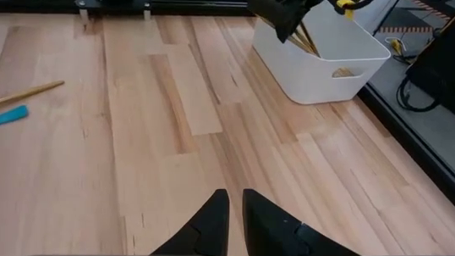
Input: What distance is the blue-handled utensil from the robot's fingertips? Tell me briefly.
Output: roughly 322 mm
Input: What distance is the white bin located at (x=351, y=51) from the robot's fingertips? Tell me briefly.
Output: roughly 402 mm
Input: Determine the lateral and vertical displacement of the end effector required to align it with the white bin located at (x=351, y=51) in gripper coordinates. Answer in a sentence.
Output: Go 199 mm to the right and 53 mm up.
